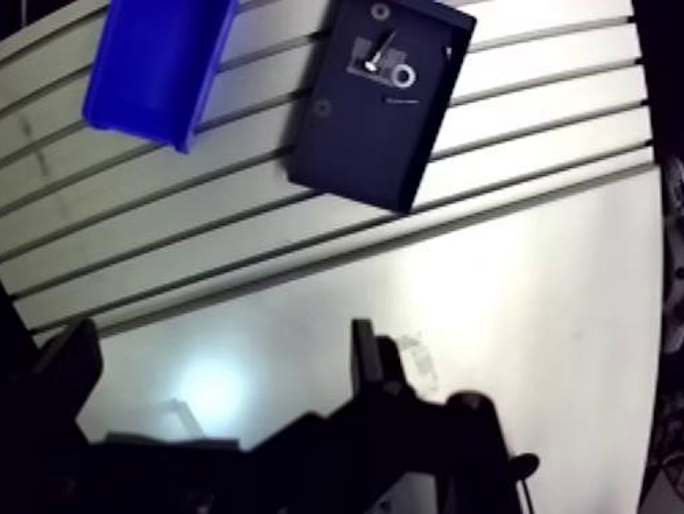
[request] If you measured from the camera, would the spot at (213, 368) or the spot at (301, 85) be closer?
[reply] the spot at (301, 85)
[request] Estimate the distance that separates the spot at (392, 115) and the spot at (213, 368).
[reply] 34.3 cm
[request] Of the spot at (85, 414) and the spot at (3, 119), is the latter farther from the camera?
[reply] nope
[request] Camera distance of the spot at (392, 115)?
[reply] 50.2 cm
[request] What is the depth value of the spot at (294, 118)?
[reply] 50.0 cm
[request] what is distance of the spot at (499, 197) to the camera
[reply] 55.3 cm
